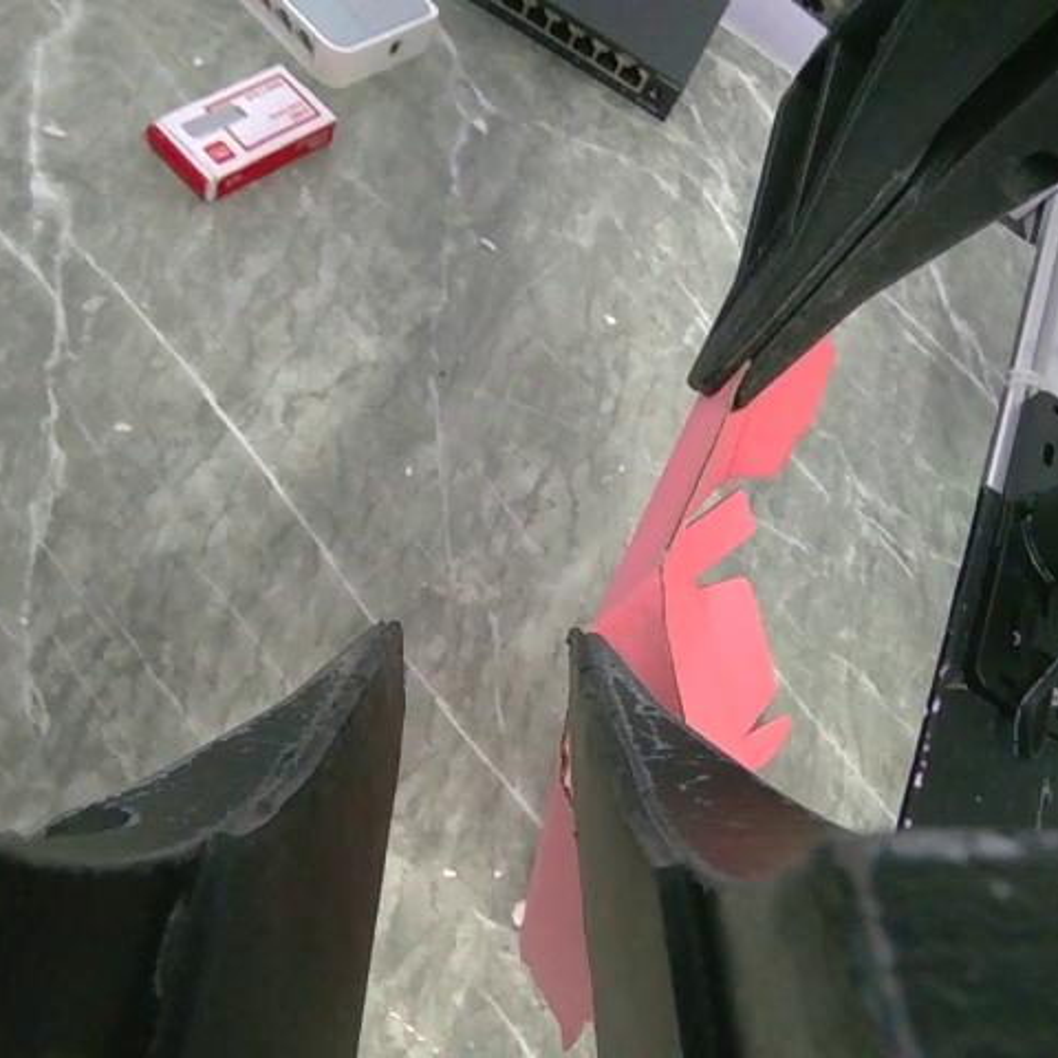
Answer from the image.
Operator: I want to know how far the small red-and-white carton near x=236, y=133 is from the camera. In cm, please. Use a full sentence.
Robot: The camera is separated from the small red-and-white carton near x=236, y=133 by 40.2 centimetres.
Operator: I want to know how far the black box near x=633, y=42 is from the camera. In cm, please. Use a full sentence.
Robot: The camera is separated from the black box near x=633, y=42 by 50.4 centimetres.
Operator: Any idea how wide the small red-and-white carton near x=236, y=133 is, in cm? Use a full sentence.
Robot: The width across the small red-and-white carton near x=236, y=133 works out to 4.1 centimetres.
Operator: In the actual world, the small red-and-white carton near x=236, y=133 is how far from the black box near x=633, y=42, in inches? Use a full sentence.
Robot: The direct distance between the small red-and-white carton near x=236, y=133 and the black box near x=633, y=42 works out to 8.9 inches.
